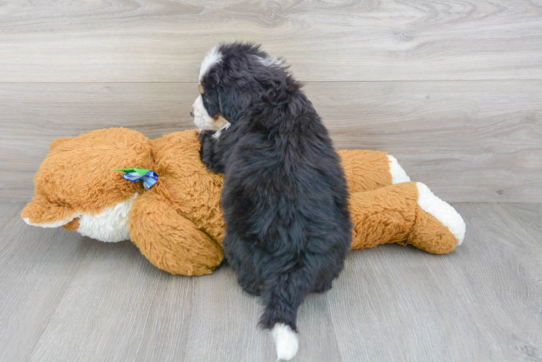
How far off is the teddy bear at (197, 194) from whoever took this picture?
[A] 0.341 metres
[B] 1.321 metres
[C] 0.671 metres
[C]
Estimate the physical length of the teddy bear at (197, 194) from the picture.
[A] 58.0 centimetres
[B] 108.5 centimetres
[A]
